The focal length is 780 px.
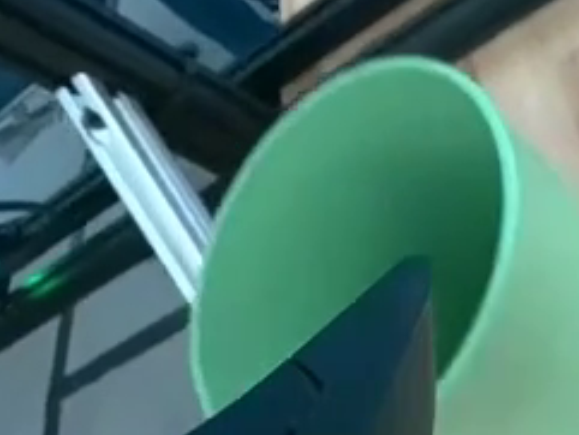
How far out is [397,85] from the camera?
17.1 centimetres

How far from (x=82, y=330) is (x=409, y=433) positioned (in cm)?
210.7

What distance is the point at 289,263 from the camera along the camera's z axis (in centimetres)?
19.8

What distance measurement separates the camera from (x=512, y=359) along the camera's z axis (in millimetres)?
138

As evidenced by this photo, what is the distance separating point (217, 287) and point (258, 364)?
0.067 ft

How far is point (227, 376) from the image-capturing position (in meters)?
0.18

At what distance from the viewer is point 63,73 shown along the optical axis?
33.9 centimetres

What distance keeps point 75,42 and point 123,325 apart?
67.23 inches

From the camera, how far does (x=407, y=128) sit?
0.599 ft

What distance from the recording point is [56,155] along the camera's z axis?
5.611 ft

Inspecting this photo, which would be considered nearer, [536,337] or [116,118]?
[536,337]

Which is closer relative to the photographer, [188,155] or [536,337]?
[536,337]

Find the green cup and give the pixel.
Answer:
[400, 246]

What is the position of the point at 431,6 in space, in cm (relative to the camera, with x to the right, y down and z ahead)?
(6.2, -9.3, 33.5)

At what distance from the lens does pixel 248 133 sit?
37.8 centimetres

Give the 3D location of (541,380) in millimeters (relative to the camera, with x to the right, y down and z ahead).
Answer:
(50, 33, 151)

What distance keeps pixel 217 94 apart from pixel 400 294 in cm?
28.6

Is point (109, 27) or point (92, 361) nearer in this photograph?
point (109, 27)
